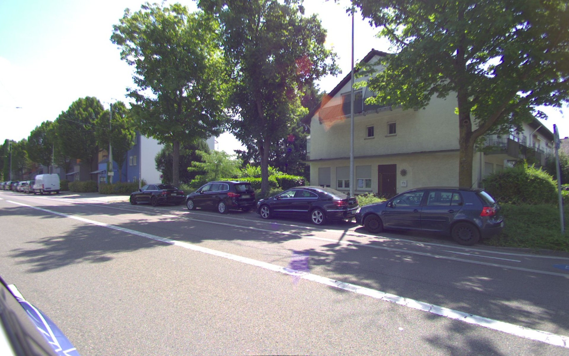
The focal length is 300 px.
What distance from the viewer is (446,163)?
16.8 metres

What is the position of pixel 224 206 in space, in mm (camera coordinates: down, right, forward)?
(1398, -2711, 14435)

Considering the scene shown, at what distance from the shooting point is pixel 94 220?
439 inches

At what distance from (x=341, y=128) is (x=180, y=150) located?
15841mm

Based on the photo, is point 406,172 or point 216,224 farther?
point 406,172

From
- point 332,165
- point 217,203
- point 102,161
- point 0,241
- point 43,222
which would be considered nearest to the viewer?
point 0,241

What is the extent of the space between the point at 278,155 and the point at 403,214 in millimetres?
29884

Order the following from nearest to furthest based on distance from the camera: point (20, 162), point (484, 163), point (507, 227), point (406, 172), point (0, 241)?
point (0, 241) < point (507, 227) < point (484, 163) < point (406, 172) < point (20, 162)

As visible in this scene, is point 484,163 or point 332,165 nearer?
point 484,163

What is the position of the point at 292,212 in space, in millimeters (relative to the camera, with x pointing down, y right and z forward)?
(1371, 477, 11687)

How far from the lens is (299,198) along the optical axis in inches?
461

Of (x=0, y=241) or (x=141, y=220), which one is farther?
(x=141, y=220)

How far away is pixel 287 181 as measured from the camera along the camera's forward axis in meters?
22.6

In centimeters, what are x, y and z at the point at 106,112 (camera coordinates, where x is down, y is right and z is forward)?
(-765, -2118, 3602)

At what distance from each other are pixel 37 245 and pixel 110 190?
31.9m

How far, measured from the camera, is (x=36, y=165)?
6195cm

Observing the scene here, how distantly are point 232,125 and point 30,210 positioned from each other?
11.4 meters

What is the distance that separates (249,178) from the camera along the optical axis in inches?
1104

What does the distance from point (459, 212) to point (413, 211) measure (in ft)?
3.80

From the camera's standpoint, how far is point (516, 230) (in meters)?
8.19

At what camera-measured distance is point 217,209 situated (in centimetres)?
1483

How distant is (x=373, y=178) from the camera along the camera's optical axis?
20207 millimetres

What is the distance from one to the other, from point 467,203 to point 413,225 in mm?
1501
